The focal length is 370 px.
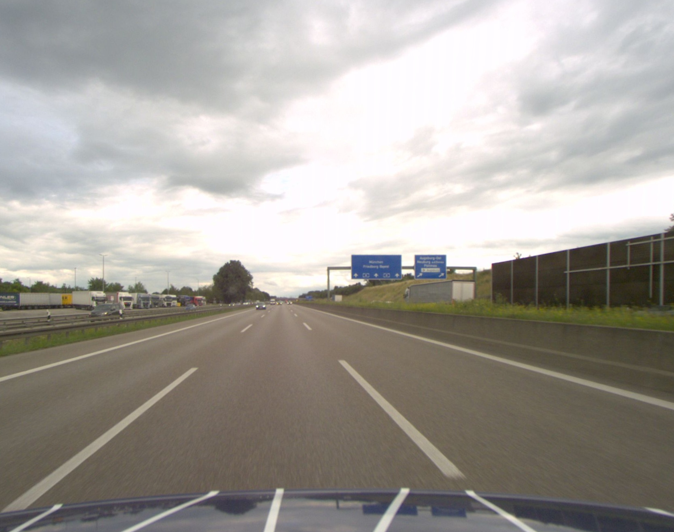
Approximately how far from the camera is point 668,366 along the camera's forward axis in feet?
20.6

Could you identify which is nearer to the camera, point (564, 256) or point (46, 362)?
point (46, 362)

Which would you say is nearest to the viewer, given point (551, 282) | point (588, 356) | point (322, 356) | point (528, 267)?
point (588, 356)

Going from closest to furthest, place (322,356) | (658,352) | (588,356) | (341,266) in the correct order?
(658,352)
(588,356)
(322,356)
(341,266)

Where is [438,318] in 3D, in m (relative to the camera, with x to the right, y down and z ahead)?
(3.66, 2.02, 14.59)

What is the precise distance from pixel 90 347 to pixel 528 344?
47.7 ft

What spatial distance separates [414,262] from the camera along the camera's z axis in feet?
220

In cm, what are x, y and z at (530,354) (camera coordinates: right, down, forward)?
(437, 210, 924)

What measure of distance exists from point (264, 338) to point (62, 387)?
913 centimetres

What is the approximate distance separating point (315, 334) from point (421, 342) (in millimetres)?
5217

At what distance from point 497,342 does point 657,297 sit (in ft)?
111

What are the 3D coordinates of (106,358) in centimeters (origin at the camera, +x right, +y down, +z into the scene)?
(-717, 283, 1026)

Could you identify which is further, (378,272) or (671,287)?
(378,272)

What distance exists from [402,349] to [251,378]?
5805mm

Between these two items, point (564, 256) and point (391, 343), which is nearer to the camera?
point (391, 343)

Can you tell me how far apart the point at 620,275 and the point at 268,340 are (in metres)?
38.2

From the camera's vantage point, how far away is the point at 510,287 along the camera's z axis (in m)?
56.1

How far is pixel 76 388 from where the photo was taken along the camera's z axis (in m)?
6.52

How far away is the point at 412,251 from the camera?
67.3 meters

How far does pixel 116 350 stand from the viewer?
12.0 metres

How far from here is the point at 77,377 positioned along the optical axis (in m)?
7.53

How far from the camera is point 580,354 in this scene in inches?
310

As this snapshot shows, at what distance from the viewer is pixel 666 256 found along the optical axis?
35.5m
